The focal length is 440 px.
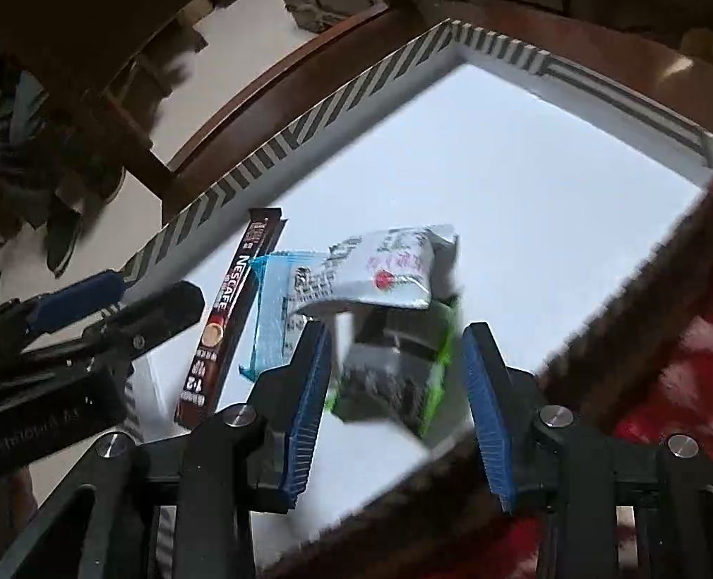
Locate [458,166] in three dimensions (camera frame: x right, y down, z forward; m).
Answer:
(0.060, -0.072, 0.244)

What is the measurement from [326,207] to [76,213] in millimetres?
1527

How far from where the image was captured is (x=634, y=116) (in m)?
0.180

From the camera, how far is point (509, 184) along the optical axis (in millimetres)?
224

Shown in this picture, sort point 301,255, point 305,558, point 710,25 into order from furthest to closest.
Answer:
1. point 710,25
2. point 301,255
3. point 305,558

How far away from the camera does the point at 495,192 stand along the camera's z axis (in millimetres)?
225

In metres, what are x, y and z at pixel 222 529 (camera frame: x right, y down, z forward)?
(-0.021, 0.037, 0.058)

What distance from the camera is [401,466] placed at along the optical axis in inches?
7.03

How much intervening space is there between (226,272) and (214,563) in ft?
0.802

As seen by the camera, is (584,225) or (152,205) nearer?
(584,225)

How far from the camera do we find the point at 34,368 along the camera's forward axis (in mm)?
114

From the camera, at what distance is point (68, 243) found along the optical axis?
1.307 metres

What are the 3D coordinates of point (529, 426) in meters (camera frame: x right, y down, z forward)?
(0.034, 0.028, 0.079)

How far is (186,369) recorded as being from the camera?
0.255 meters

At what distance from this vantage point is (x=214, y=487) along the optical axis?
6.5cm

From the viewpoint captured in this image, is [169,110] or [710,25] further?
[169,110]

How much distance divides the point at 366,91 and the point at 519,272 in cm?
17.1

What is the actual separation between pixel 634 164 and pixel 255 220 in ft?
0.772

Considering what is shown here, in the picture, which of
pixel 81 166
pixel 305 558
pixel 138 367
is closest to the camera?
pixel 305 558

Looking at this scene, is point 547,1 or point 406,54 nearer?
point 406,54

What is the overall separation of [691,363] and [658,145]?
0.374 ft

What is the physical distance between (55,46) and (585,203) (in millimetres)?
413

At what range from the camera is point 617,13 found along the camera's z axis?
39.0cm
